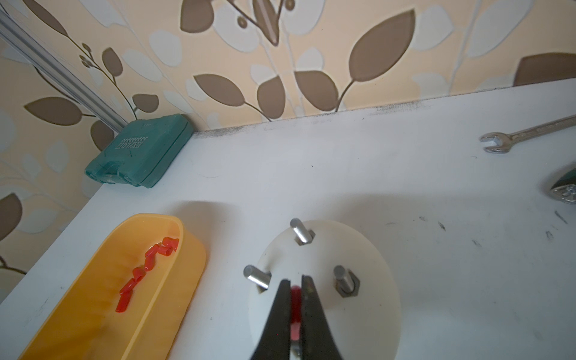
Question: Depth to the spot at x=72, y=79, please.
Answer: 53.8 cm

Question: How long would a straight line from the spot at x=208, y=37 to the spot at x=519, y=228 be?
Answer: 51.0 cm

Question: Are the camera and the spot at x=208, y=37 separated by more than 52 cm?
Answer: No

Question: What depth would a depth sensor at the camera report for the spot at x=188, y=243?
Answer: 27.5 cm

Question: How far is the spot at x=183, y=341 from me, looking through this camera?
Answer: 24.8 cm

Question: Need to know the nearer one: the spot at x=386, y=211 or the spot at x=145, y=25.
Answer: The spot at x=386, y=211

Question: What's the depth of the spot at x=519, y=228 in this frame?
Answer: 20.0 cm

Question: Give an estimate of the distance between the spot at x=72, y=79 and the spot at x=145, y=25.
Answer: 34.5 cm

